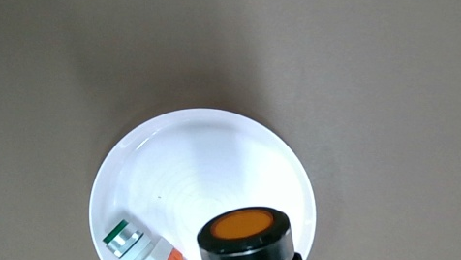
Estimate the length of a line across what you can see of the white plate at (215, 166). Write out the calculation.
Real size ≈ 17.8 cm
Edges: (94, 244), (297, 160)
Apparent size = √((297 − 94)² + (244 − 160)²) = 220 px
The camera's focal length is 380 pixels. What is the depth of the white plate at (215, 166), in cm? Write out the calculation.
Distance = focal length × real size / apparent size = 380 × 17.8 / 220 = 30.7 cm
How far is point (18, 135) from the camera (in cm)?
29.9
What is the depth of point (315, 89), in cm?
31.2
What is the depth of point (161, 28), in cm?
29.3
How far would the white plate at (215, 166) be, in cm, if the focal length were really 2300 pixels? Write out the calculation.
Distance = focal length × real size / apparent size = 2300 × 17.8 / 220 = 186.1 cm
